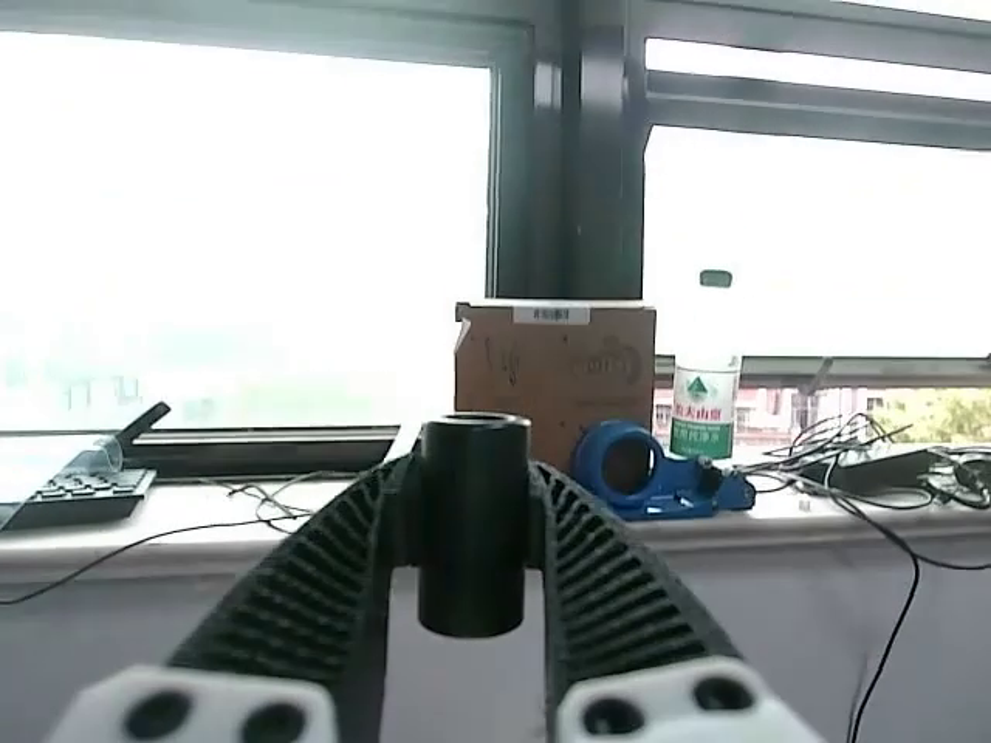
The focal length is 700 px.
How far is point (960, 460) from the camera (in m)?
0.66
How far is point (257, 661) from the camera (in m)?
0.09
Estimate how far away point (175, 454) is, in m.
0.74
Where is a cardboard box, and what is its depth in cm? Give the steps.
Position in the image: (565, 364)
Edges: (455, 384), (652, 387)
Apparent size = sqrt((652 - 455)^2 + (387 - 384)^2) = 197 px
Real size: about 18.3 cm
Distance = focal length * real size / apparent size = 700 * 18.3 / 197 = 65.0 cm
